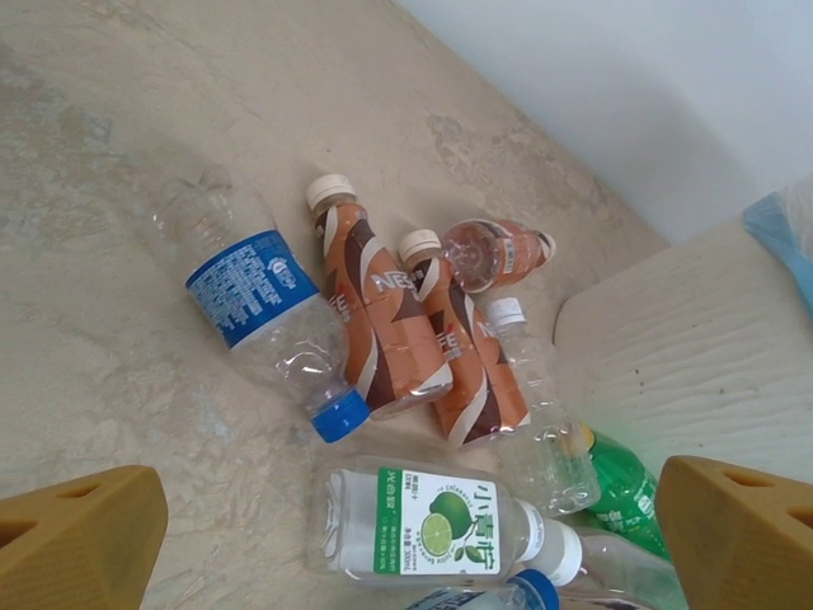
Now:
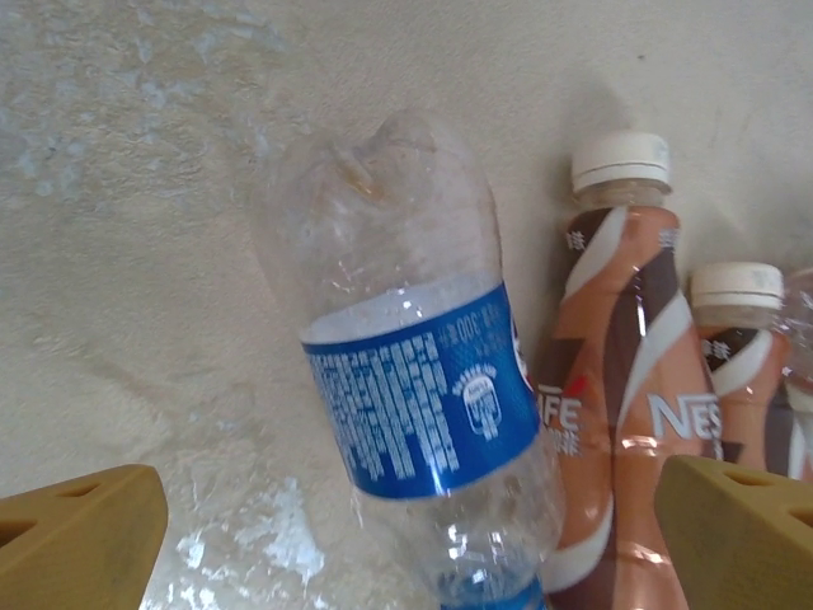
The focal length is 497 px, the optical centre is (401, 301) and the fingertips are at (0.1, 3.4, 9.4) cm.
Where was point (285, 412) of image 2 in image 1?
[185, 344]
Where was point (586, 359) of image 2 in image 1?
[340, 274]
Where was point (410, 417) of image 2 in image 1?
[252, 282]
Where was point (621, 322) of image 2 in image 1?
[349, 252]
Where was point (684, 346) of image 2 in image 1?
[381, 254]
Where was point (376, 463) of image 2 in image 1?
[243, 313]
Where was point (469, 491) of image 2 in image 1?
[291, 312]
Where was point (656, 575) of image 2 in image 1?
[404, 353]
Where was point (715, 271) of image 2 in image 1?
[404, 239]
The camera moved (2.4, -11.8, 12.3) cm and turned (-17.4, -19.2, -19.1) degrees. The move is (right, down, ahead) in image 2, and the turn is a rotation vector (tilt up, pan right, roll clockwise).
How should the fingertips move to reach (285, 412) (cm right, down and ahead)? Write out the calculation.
In image 1: (185, 344)
Lens distortion: small
Without the rotation = (185, 344) rotated by (17.4, 19.2, 19.1) degrees = (380, 152)
Parallax in y = 152 − 412 = -260 px
Pixels from centre = 152 − 301 = -149 px
Depth = (focal length × move down − pixels from centre × move ahead) / parallax = (497 × (-11.8) − (-149) × 12.3) / (-260) = (-5864.6 − (-1832.7)) / (-260) = -4031.9 / (-260) = 15.5 cm
Right of the camera = (x − centre x) × depth / focal length = (285 − 401) × 15.5 / 497 = -3.6 cm
Down from the camera = (y − centre y) × depth / focal length = (412 − 301) × 15.5 / 497 = 3.5 cm
Offset = (right, down, depth) − fingertips = (-3.6, 3.5, 15.5) − (0.1, 3.4, 9.4) = (-3.7, 0.1, 6.1) cm
Is that point where the fingertips would close? no
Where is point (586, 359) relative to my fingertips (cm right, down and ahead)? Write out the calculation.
In image 1: (340, 274)
Lens distortion: small
Without the rotation = (340, 274) rotated by (17.4, 19.2, 19.1) degrees = (549, 123)
Parallax in y = 123 − 359 = -236 px
Pixels from centre = 123 − 301 = -178 px
Depth = (focal length × move down − pixels from centre × move ahead) / parallax = (497 × (-11.8) − (-178) × 12.3) / (-236) = (-5864.6 − (-2189.4)) / (-236) = -3675.2 / (-236) = 15.6 cm
Right of the camera = (x − centre x) × depth / focal length = (586 − 401) × 15.6 / 497 = 5.8 cm
Down from the camera = (y − centre y) × depth / focal length = (359 − 301) × 15.6 / 497 = 1.8 cm
Offset = (right, down, depth) − fingertips = (5.8, 1.8, 15.6) − (0.1, 3.4, 9.4) = (5.7, -1.6, 6.2) cm
Is that point where the fingertips would close? no
